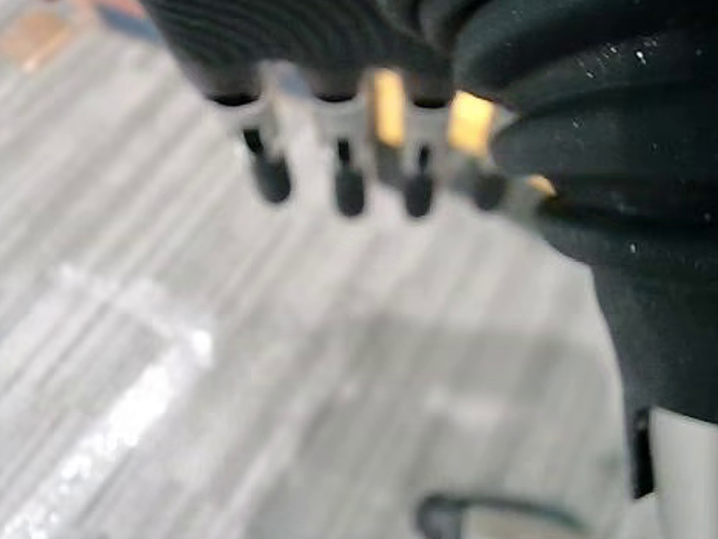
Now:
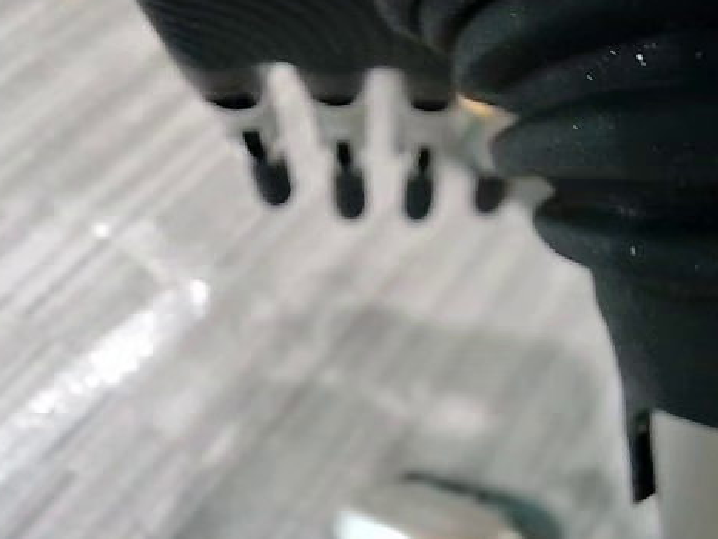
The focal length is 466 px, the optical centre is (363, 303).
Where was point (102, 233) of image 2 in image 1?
[102, 297]
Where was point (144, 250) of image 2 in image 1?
[145, 308]
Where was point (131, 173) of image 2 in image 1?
[122, 234]
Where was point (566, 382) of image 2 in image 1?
[568, 378]
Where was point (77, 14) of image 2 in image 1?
[49, 87]
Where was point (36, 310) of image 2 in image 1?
[49, 381]
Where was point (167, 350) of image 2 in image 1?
[180, 401]
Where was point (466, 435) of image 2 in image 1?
[479, 443]
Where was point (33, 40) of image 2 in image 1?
[9, 118]
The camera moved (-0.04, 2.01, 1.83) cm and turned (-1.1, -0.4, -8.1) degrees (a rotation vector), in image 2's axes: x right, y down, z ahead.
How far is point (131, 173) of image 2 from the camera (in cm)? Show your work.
In image 1: (122, 234)
Lens distortion: small
With the camera's turn undone = (122, 234) rotated by (1.1, 0.4, 8.1) degrees = (138, 192)
Disparity in y = 192 - 173 = 19 px
Pixels from centre = 192 - 303 = -111 px
Depth = (focal length * move down - pixels from centre * move ahead) / disparity = (466 * 2.01 - (-111) * 1.83) / 19 = (936.66 - (-203.13)) / 19 = 1139.79 / 19 = 60.0 cm
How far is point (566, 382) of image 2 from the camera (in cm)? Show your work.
In image 1: (568, 378)
Lens distortion: small
With the camera's turn undone = (568, 378) rotated by (1.1, 0.4, 8.1) degrees = (559, 397)
Disparity in y = 397 - 382 = 15 px
Pixels from centre = 397 - 303 = 94 px
Depth = (focal length * move down - pixels from centre * move ahead) / disparity = (466 * 2.01 - 94 * 1.83) / 15 = (936.66 - 172.02) / 15 = 764.64 / 15 = 51.0 cm
